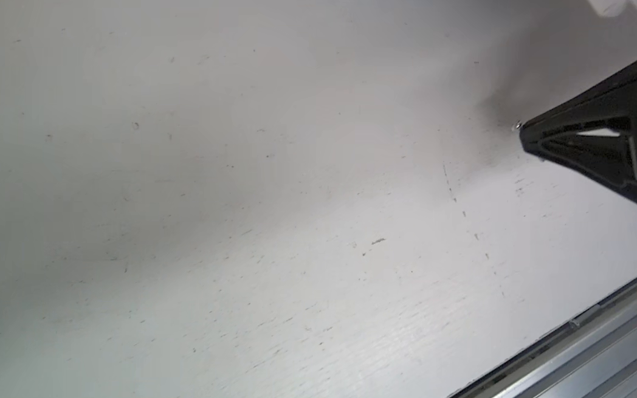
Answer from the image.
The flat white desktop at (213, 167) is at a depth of 27.0 centimeters.
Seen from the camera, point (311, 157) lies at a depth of 28.1 centimeters.
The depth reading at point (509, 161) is 30.9 centimeters.
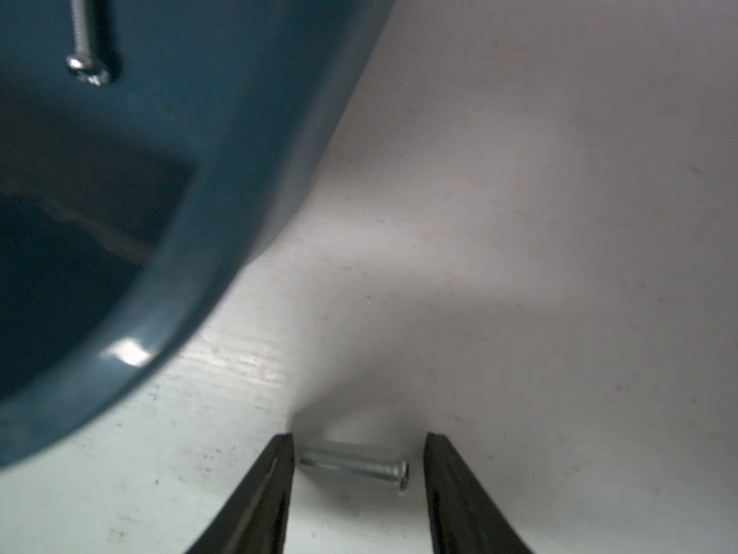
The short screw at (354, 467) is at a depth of 10.1 centimeters.
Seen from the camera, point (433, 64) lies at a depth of 8.6 centimeters.
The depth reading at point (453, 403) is 9.9 centimeters.
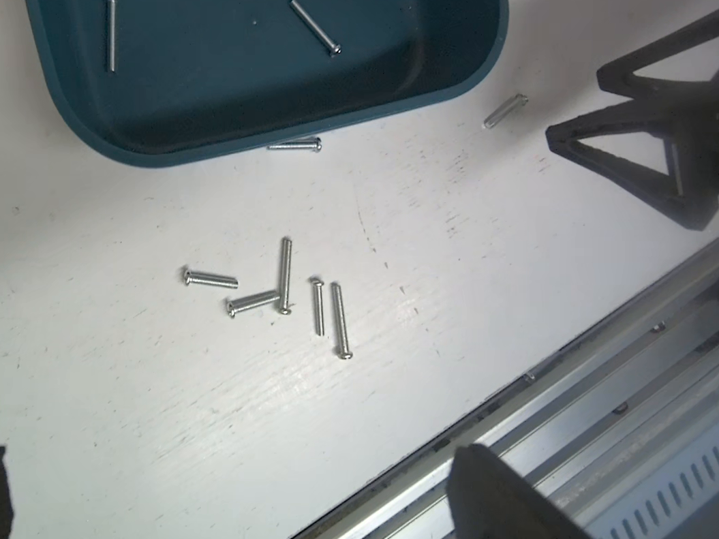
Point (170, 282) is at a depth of 26.0 centimeters.
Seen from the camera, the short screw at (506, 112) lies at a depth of 34.5 centimeters.
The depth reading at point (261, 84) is 27.3 centimeters.
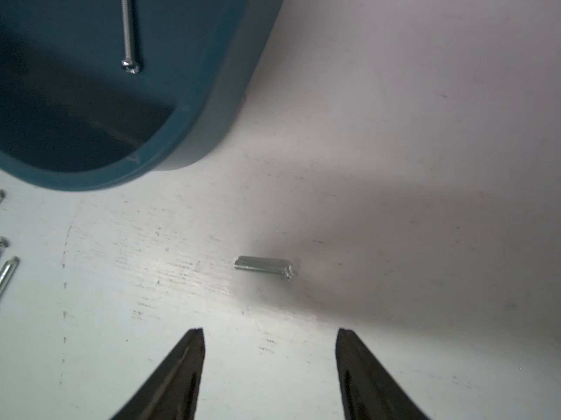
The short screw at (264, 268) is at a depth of 13.5 centimeters.
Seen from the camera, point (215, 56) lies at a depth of 6.5 centimeters.
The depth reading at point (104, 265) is 14.2 centimeters.
